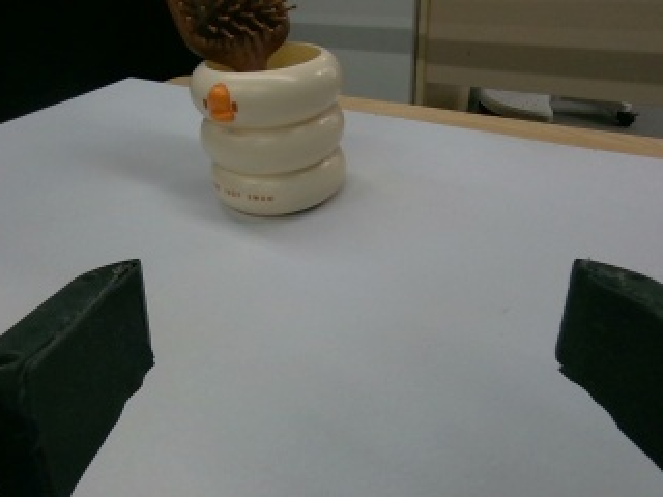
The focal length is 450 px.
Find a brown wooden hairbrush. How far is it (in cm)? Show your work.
Location: (235, 30)
Edges: (183, 36), (286, 36)
Apparent size = 286 − 183 = 103 px
Physical size ≈ 6.9 cm
Distance = focal length × physical size / apparent size = 450 × 6.9 / 103 = 30.1 cm
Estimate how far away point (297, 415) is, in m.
0.19
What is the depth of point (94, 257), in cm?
29.9
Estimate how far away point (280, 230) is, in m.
0.31
